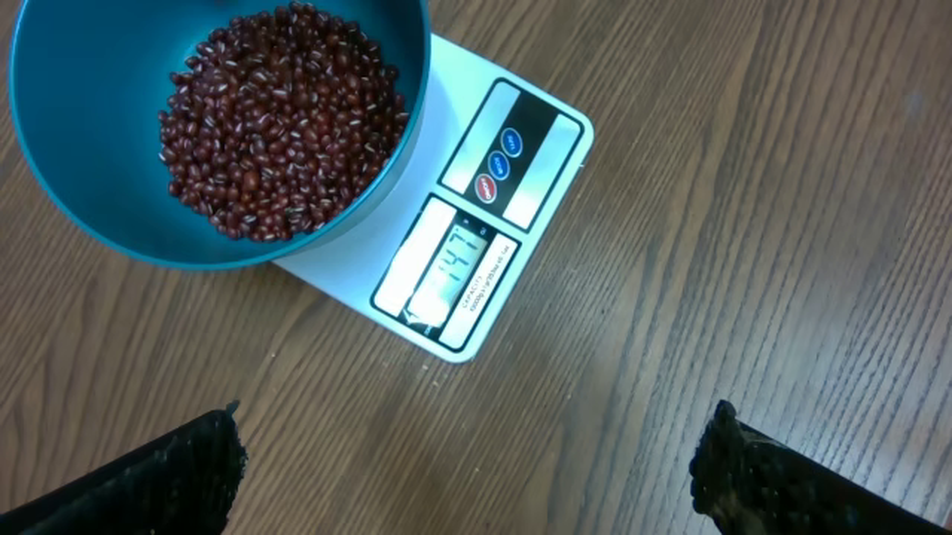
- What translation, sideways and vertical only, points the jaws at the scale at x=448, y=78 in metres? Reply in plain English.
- Move 0.02 metres to the left and 0.05 metres up.
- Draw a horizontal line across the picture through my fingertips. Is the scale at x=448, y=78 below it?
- No.
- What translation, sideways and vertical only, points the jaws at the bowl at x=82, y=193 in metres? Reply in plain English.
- Move 0.16 metres to the left and 0.02 metres up.
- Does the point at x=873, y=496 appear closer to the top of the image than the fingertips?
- No.
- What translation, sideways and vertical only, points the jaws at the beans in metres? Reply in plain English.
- Move 0.09 metres to the left and 0.04 metres up.
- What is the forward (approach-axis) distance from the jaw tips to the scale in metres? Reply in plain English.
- Roughly 0.21 metres ahead of the tips.
